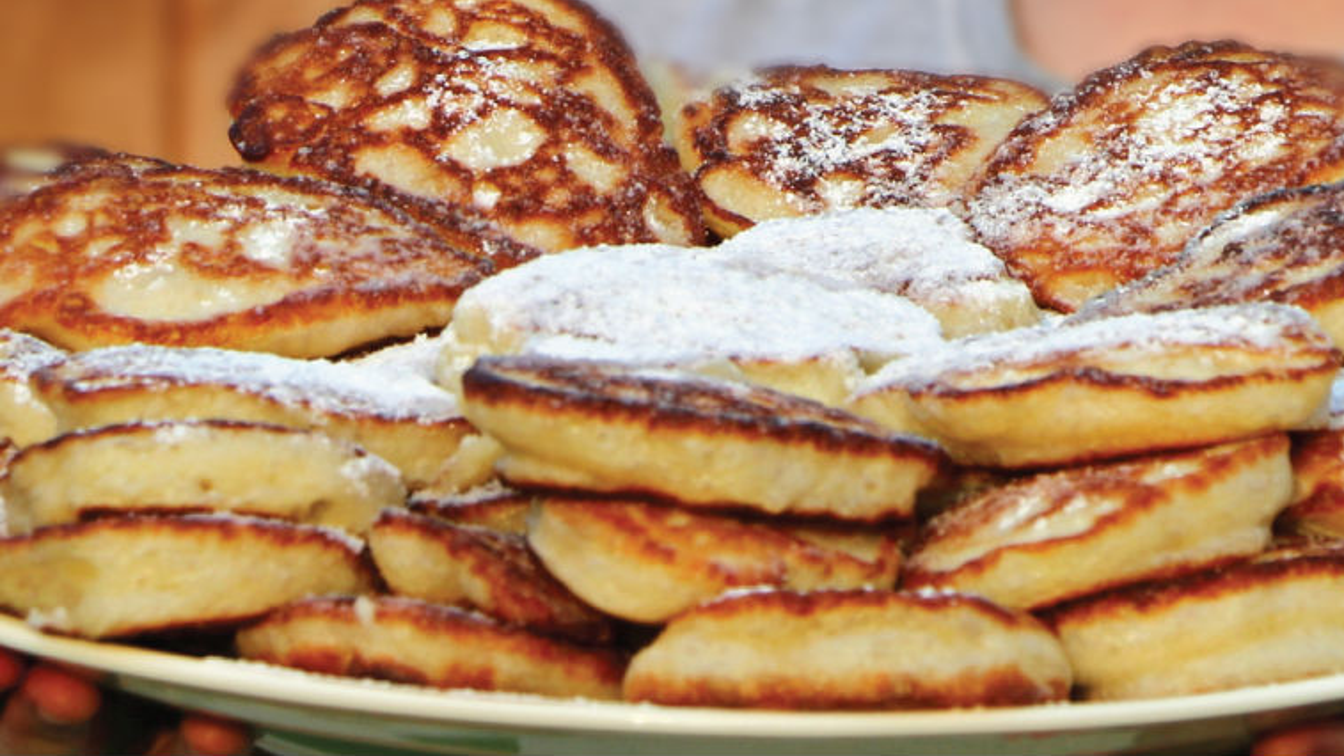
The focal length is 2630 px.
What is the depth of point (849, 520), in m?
0.374
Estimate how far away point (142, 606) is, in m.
0.378
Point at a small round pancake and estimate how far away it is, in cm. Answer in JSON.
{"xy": [686, 320], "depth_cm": 42.6}
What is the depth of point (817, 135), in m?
0.541
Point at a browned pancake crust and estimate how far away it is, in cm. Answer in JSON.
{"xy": [467, 87], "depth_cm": 53.0}
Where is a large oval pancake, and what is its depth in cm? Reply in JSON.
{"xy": [693, 439], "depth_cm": 36.5}
